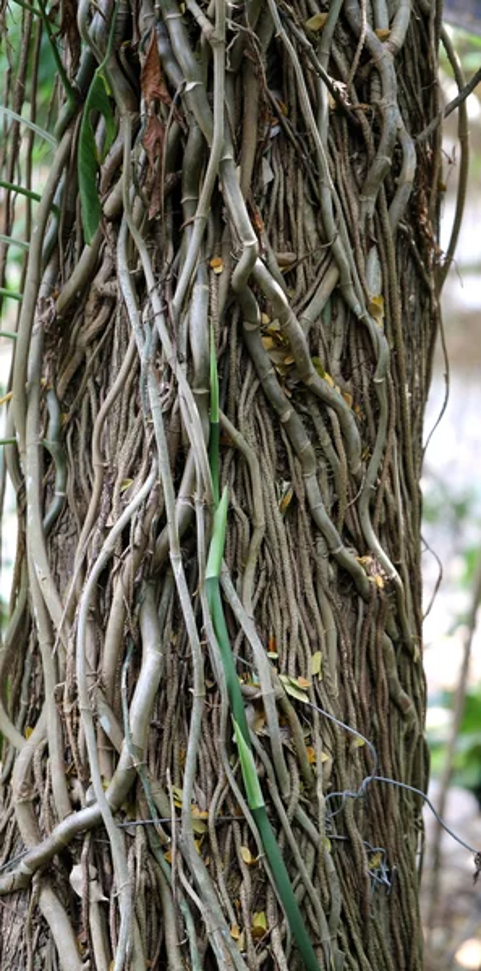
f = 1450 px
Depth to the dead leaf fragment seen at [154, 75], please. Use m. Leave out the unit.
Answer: 1.20
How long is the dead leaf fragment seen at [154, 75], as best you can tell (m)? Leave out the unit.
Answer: 0.06
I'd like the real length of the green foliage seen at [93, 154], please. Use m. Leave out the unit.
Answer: 0.15
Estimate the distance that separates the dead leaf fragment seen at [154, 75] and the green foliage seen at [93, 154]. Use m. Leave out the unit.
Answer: 0.11
